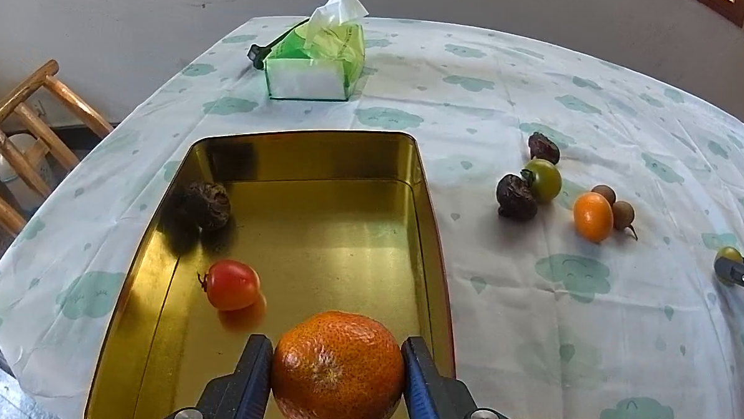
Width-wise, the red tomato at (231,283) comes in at 0.034 m.
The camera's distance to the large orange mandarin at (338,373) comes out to 0.099 m.
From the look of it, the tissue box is 0.386 m from the camera.
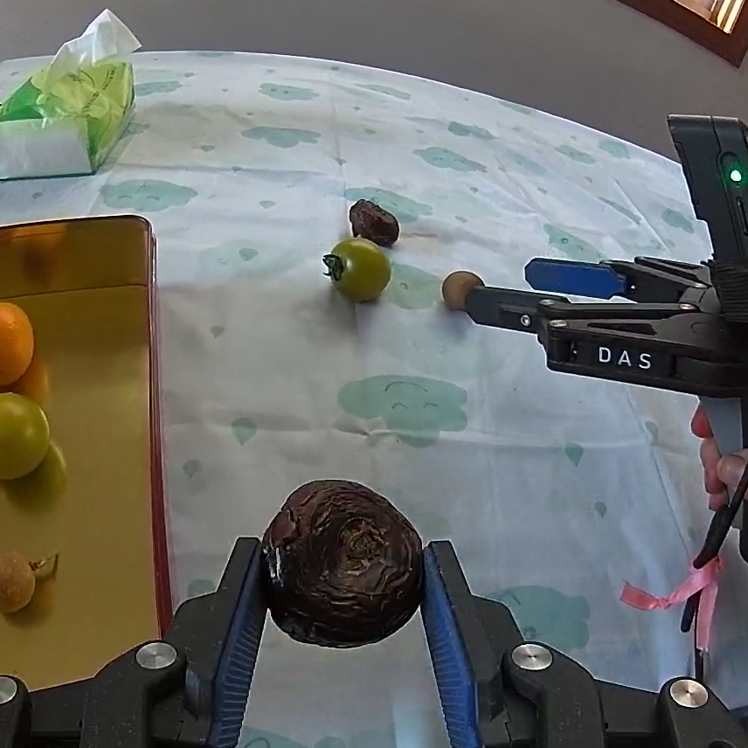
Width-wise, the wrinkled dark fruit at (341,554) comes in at 0.033 m.
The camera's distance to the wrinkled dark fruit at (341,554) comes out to 0.107 m.
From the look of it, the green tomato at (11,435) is 0.185 m from the camera.
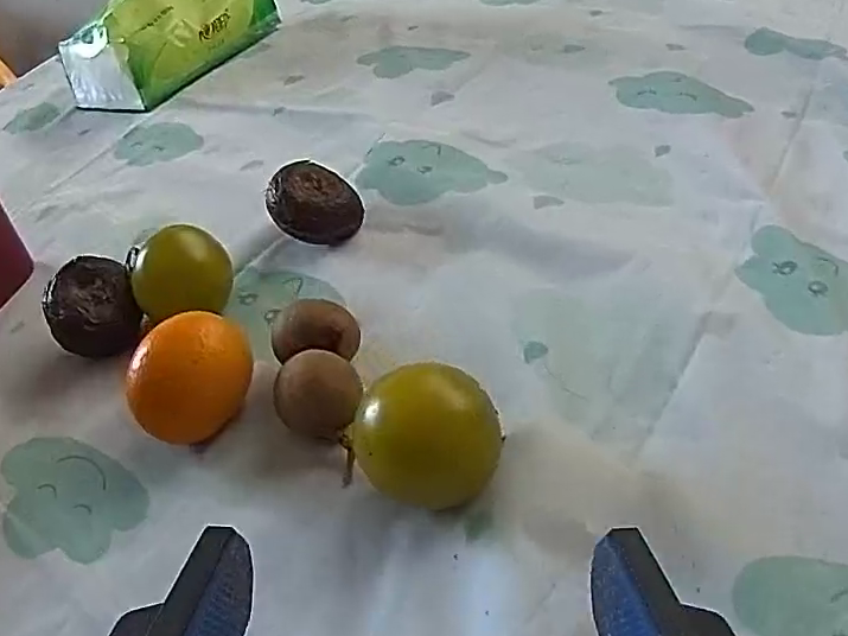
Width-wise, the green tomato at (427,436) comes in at 0.035 m.
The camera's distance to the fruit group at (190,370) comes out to 0.201 m.
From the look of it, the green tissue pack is 0.431 m from the camera.
